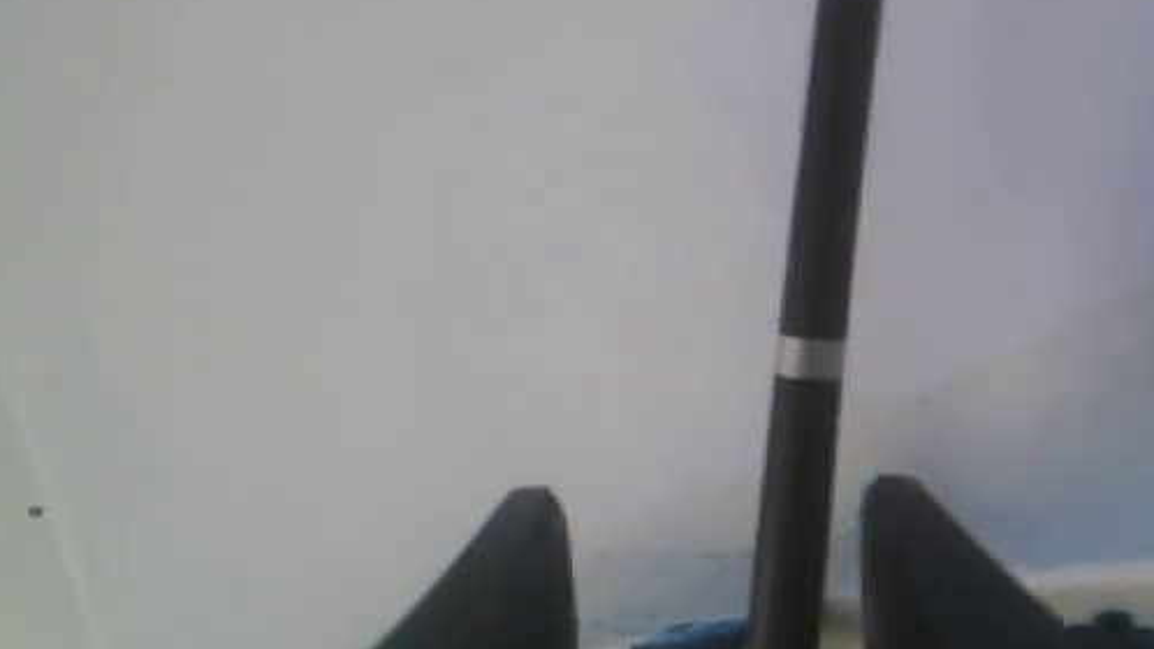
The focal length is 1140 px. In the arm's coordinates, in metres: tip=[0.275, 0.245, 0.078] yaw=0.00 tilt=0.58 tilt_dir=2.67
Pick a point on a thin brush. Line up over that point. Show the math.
Thin brush: pixel (809, 223)
Where the gripper would land: (922, 440)
Error right in the image ~ -0.010 m
Error up in the image ~ 0.035 m
Image right, in the arm's axes = (cos(yaw), sin(yaw)) = (cos(0.00), sin(0.00)) = (1.000, 0.000)
Image up, in the arm's axes = (-sin(yaw), cos(yaw)) = (0.000, 1.000)
Move = error right * image right + error up * image up = -0.010 * (1.000, 0.000) + 0.035 * (0.000, 1.000) = (-0.010, 0.035) m
Goal = tip + move = (0.275, 0.245) + (-0.010, 0.035) = (0.265, 0.280) m
Length of the move = sqrt((-0.010)**2 + 0.035**2) = 0.036 m
Lined up to begin with (within 0.02 m)? 0.036 >= 0.02, so no
